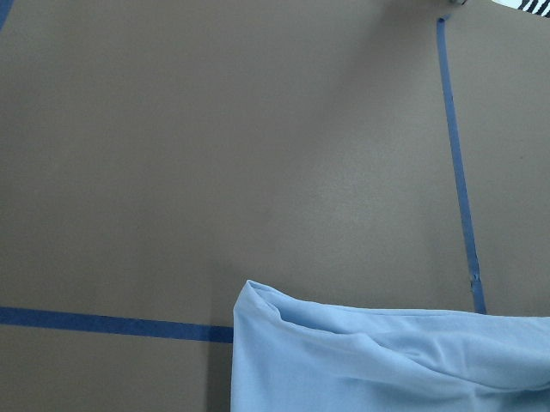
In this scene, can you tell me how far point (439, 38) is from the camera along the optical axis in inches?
16.67

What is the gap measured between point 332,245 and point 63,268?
186 millimetres

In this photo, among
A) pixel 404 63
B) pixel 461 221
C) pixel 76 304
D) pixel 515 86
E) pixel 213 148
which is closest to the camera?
pixel 76 304

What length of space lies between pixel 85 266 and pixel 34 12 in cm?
21.9

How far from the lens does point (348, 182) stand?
12.97 inches

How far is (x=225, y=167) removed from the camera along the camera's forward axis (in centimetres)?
30.9

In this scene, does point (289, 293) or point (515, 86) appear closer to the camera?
point (289, 293)

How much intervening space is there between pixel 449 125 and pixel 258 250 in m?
0.227

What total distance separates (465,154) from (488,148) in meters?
0.029

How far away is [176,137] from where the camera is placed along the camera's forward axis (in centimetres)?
30.9

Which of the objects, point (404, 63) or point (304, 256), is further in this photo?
point (404, 63)

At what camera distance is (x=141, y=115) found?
309 mm

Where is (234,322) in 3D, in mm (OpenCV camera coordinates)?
(-27, 75, 261)

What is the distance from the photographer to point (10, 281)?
0.807 ft

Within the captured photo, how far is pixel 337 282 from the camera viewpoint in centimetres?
29.3

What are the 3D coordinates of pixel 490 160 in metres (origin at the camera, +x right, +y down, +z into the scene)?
(0.202, -0.045, 0.376)

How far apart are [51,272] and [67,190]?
0.057 m

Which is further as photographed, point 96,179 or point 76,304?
point 96,179

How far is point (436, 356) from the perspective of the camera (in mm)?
287

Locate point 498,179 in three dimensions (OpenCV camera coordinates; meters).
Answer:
(0.206, -0.026, 0.369)

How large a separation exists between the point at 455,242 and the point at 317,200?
0.402 feet

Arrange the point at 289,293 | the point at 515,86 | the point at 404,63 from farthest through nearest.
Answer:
the point at 515,86, the point at 404,63, the point at 289,293

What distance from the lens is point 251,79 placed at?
0.346 metres
